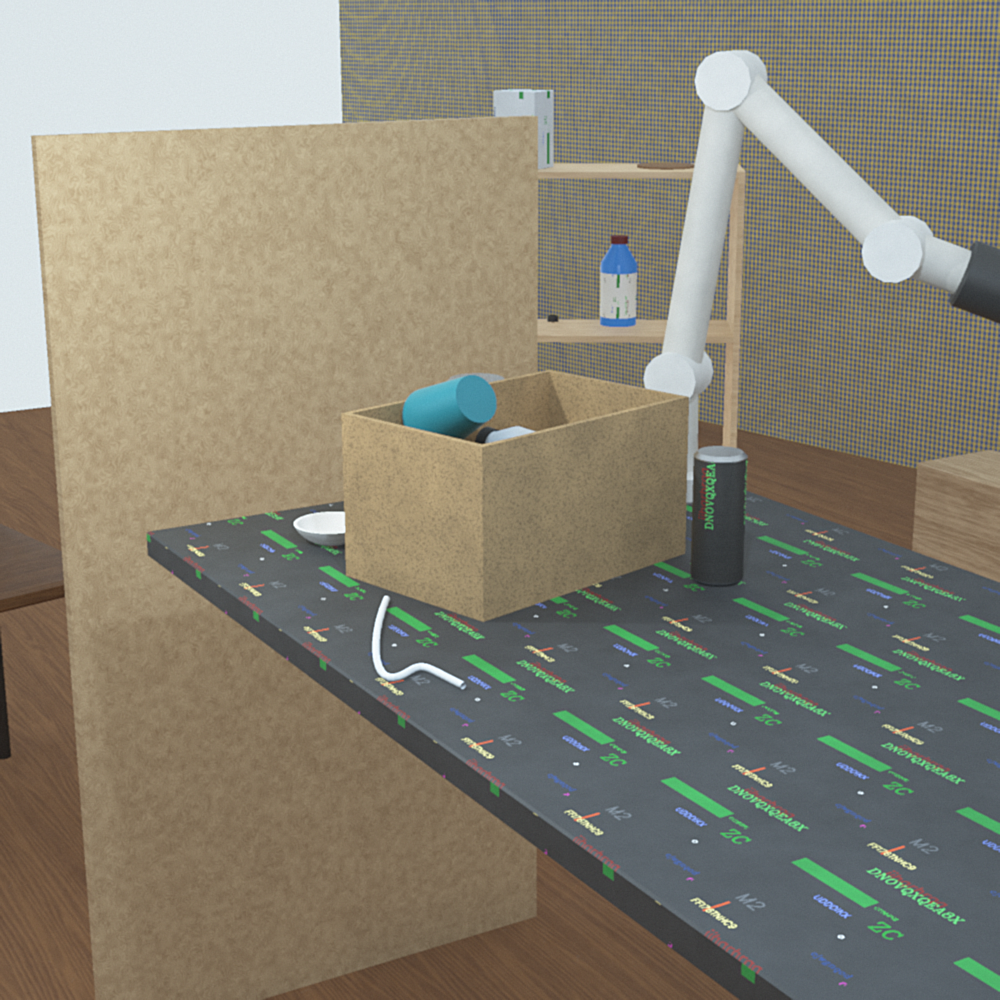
How far is the cup located at (451,407) located from the spot at pixel (500,510)? A rough figure will do. Write numbers in words. Answer: Fifteen centimetres
How far back is the spot at pixel (495,368) relative to the cup located at (451,407), as seen by the camera? A rough figure will do. Write numbers in words. Answer: Seventy-three centimetres
distance from camera to the bowl located at (323,528)? A rough figure will do. Write numbers in words. Answer: One hundred ninety-three centimetres
For the log: distance between the spot at pixel (441,458) and the bowl located at (323,528)? A rough figure will do. Write numbers in words. Answer: Thirty-two centimetres
What's the depth of the can located at (718,516) in this frame? A rough figure will do. Write numbers in words. Answer: One hundred seventy-three centimetres
Is the spot at pixel (675,453) set back farther from the camera than the spot at pixel (453,718)? True or false? Answer: True
Depth to the spot at pixel (441,458), please. A rough figure will do. Write numbers in words. Answer: One hundred sixty-five centimetres
what depth is the spot at pixel (500,510) at
A rough figure will do. Write numbers in words. Answer: One hundred sixty-four centimetres
